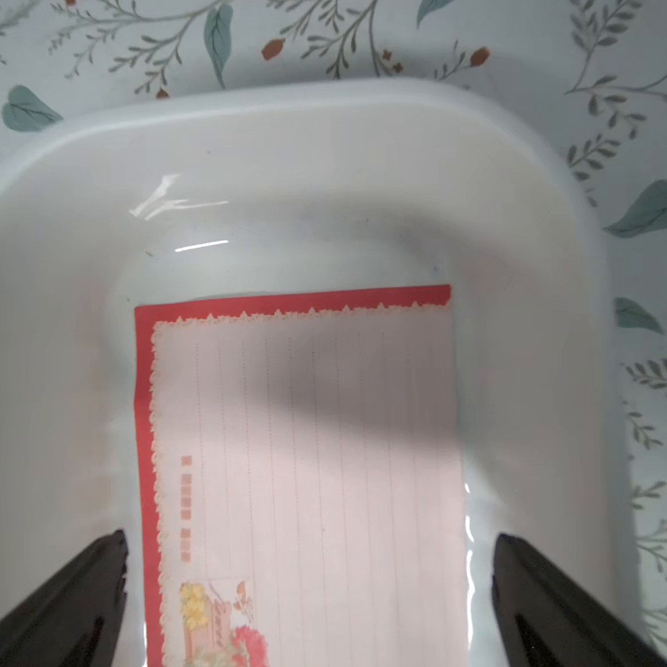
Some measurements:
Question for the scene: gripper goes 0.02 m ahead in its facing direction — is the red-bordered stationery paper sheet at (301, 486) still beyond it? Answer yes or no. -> Yes.
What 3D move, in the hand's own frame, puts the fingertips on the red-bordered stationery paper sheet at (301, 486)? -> Left: 0.006 m / down: 0.027 m / forward: 0.047 m.
